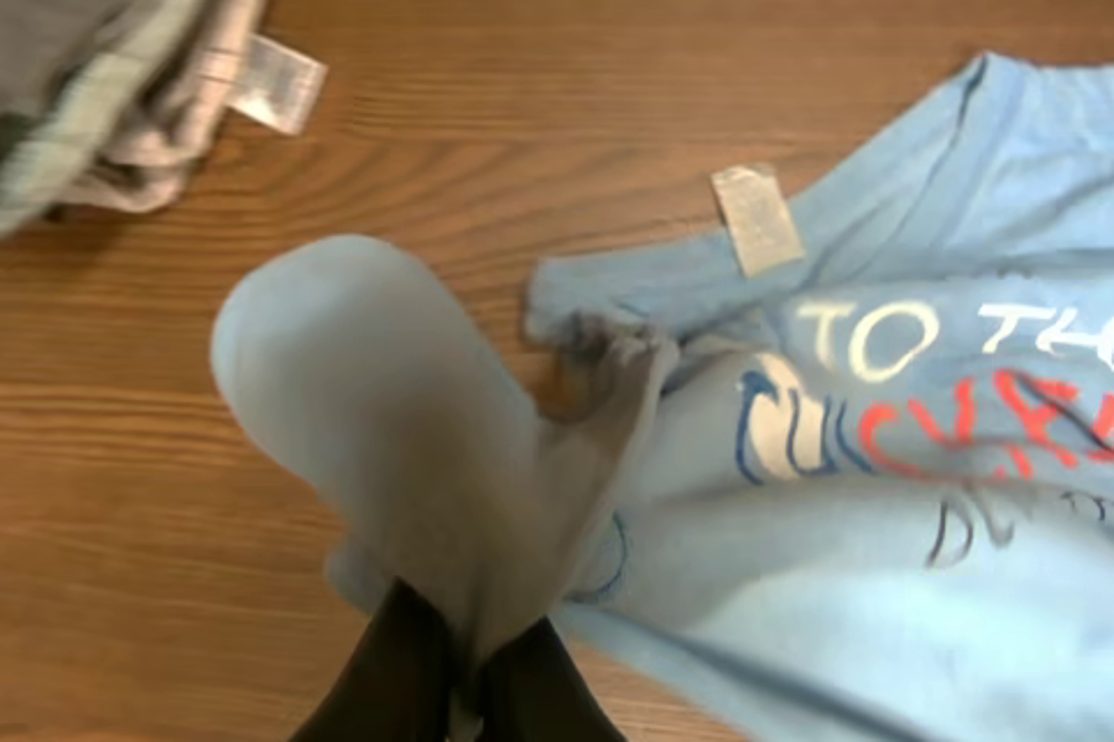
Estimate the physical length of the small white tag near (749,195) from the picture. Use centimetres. approximately 4.7 centimeters
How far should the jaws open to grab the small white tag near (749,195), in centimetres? approximately 2.6 centimeters
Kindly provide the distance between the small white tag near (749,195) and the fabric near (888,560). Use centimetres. approximately 16.1 centimeters
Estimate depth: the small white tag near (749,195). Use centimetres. approximately 33.1 centimeters
